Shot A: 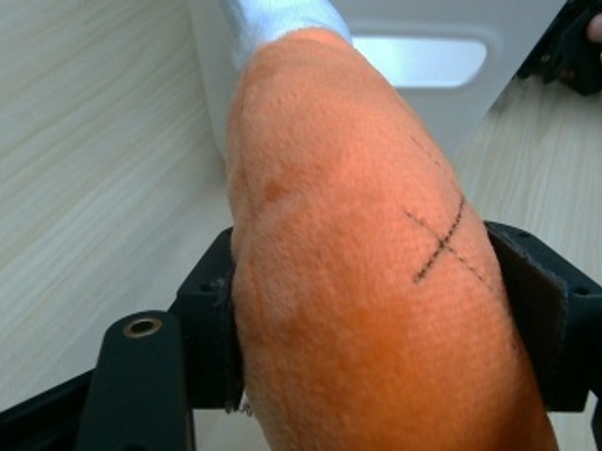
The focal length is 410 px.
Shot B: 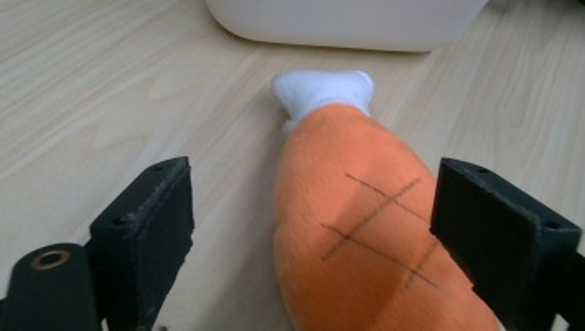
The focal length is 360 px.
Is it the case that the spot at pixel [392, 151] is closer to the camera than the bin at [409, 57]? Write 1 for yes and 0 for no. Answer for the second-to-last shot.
1
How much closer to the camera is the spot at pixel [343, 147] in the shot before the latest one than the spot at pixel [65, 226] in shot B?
7.2 cm
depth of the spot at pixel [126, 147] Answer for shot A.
~26.5 cm
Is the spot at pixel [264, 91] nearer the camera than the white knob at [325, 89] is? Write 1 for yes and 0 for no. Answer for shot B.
0
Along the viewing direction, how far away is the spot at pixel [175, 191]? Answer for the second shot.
~8.6 cm
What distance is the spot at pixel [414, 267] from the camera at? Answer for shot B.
~10.8 cm
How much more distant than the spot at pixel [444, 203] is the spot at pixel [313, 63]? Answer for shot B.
~12.2 cm
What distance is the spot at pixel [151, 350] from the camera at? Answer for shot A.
~6.3 cm
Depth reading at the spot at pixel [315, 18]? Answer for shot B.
~19.5 cm
